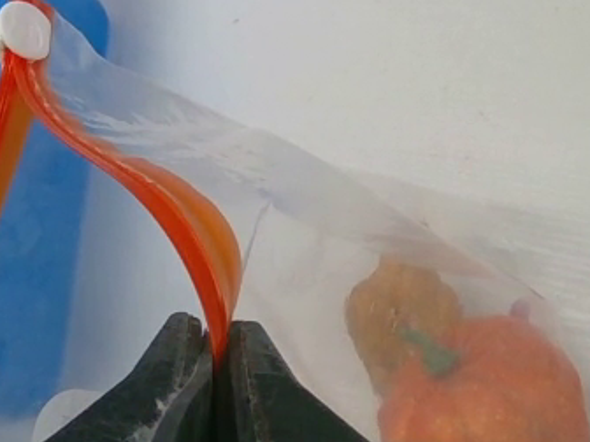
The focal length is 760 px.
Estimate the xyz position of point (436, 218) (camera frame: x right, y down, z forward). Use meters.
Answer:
(0.074, -0.001, 0.413)

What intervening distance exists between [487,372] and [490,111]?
0.516 ft

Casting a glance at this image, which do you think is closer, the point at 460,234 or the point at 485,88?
the point at 460,234

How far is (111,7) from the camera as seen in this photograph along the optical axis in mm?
618

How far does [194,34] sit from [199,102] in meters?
0.068

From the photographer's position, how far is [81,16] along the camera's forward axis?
0.557 meters

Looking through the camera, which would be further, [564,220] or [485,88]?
[485,88]

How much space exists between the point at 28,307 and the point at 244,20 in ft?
0.829

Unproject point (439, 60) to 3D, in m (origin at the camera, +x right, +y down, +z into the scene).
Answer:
(0.084, -0.094, 0.458)

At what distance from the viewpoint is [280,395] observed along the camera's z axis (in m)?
0.101

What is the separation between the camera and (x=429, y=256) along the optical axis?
1.291 feet

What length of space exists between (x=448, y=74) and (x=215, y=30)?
186mm

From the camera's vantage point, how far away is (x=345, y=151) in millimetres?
457

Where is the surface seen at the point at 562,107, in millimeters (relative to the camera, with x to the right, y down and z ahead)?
(139, -59, 411)

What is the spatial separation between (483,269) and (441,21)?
0.165 metres

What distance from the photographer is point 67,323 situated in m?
0.467

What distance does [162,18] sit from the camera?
584 millimetres

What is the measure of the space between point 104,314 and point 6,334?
0.202 feet

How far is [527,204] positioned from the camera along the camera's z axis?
39.6 centimetres

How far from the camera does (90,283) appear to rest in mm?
475
